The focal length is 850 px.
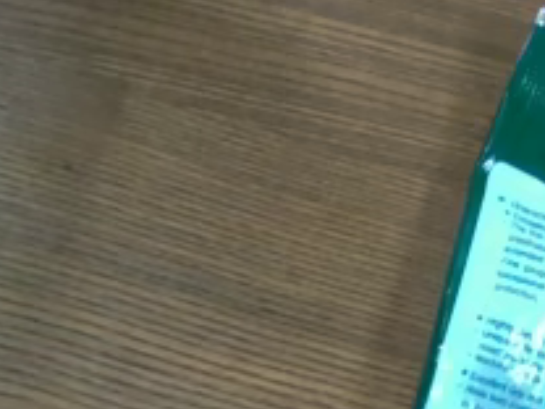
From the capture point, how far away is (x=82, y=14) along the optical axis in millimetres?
247

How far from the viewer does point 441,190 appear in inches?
9.72

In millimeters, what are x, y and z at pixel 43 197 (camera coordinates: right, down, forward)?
(-62, -1, 232)

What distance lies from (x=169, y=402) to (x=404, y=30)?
12.8cm

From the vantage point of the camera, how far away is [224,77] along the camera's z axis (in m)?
0.25

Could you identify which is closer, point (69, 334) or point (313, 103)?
point (69, 334)

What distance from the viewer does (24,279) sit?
0.23 meters

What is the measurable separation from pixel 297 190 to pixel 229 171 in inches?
0.78

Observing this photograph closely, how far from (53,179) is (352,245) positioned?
0.08 metres

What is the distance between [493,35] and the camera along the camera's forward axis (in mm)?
262

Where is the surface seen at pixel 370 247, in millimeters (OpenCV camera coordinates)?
(28, 13, 240)

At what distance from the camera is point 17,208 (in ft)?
0.76

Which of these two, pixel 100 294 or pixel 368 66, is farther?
pixel 368 66

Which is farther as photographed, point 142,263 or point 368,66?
point 368,66

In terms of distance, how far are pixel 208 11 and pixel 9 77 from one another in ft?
0.19

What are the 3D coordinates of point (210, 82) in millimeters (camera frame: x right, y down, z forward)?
(-17, -34, 246)

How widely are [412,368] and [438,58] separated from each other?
0.09 m

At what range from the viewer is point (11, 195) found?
23.1 centimetres

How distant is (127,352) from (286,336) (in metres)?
0.04

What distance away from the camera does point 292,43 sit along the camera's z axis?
0.25 m

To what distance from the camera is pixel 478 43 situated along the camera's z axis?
0.854 ft
